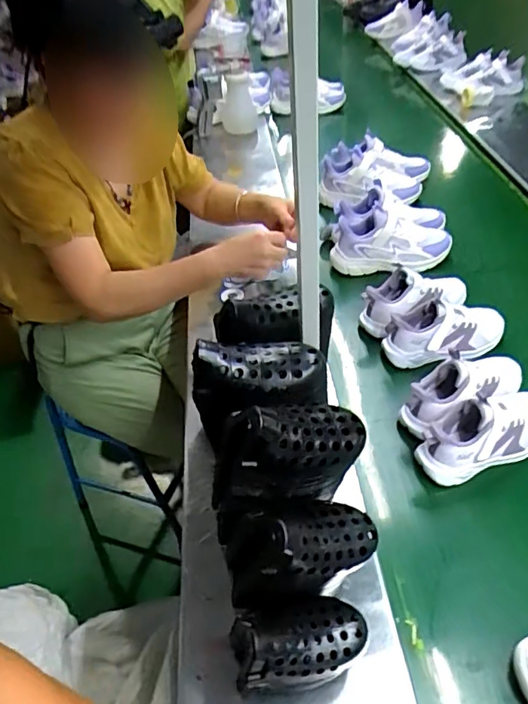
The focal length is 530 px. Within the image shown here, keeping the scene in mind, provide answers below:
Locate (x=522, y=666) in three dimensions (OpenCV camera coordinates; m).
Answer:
(0.264, 0.322, 0.538)

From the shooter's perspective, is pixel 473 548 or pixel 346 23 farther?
pixel 346 23

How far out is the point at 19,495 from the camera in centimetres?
161.2

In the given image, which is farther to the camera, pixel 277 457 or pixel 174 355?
pixel 174 355

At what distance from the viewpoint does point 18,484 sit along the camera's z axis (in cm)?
162.7

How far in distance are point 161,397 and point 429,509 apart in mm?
580

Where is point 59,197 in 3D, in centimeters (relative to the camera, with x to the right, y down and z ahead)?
(-33.1, -25.0, 85.5)

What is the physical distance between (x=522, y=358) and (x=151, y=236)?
705mm

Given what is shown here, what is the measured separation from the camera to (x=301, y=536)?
466 mm

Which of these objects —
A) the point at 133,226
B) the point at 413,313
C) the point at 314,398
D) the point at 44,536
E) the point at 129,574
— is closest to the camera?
the point at 314,398

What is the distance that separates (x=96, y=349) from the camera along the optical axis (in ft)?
3.454

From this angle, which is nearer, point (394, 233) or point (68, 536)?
point (394, 233)

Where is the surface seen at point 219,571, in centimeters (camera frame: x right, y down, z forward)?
(-5.3, 26.5, 63.4)

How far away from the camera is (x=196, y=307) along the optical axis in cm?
107.5

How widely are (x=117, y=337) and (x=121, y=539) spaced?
74.0 cm

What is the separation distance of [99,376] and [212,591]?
57.0 cm

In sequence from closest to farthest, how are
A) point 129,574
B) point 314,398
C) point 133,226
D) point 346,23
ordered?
point 314,398
point 133,226
point 129,574
point 346,23

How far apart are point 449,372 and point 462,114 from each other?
107.1 centimetres

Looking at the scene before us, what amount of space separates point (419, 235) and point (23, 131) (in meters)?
0.742

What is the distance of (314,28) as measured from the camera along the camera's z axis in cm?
40.8

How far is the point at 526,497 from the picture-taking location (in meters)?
0.712

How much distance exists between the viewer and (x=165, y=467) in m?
1.736

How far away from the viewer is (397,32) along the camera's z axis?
1890 millimetres
